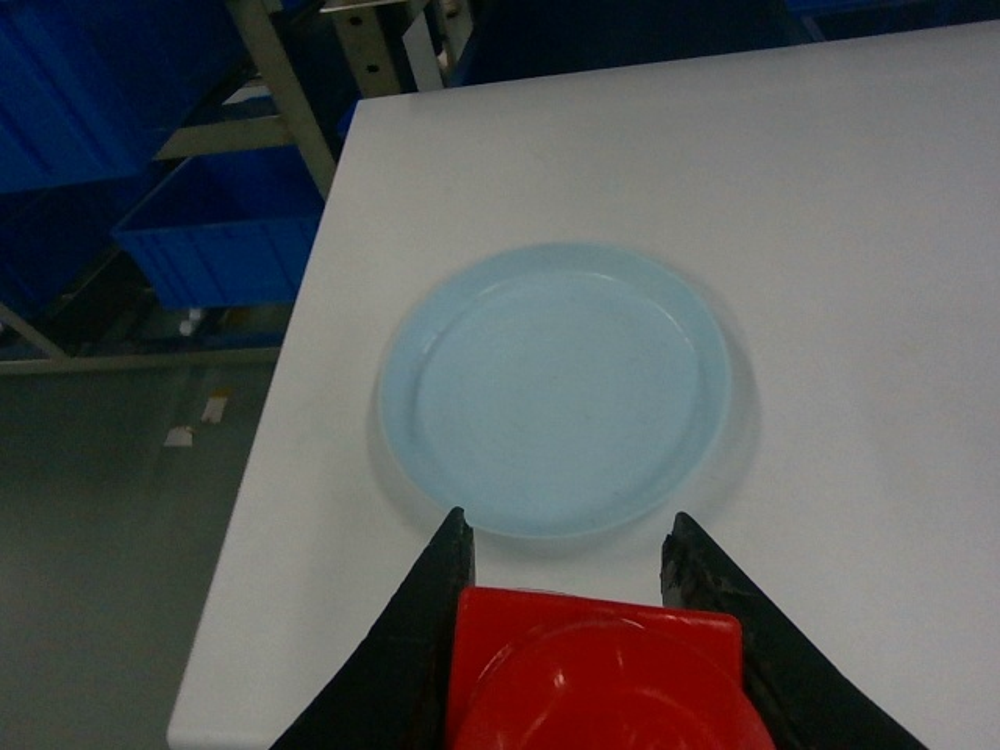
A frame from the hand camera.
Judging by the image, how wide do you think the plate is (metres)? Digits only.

0.183

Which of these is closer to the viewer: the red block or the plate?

red block

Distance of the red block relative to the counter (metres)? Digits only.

0.412

